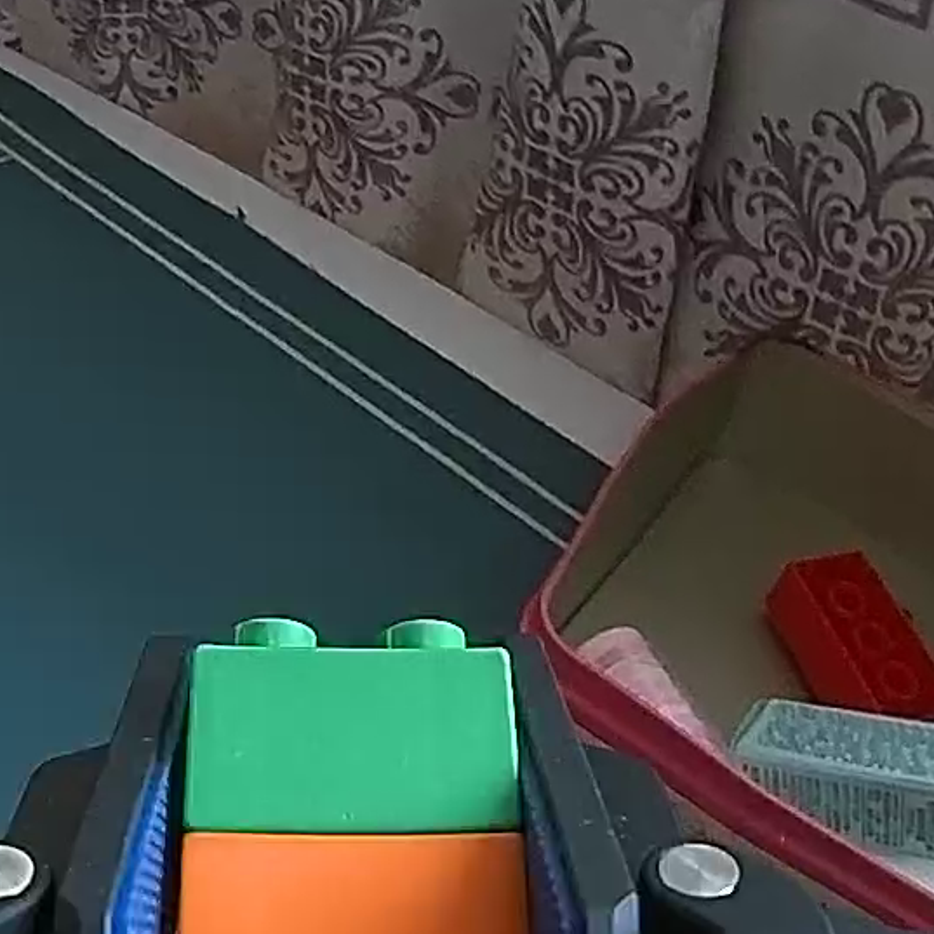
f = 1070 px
the green brick near (306, 736) major axis length: 1.2 in
camera-nearest of the green brick near (306, 736) and the pink-walled box near (788, 453): The green brick
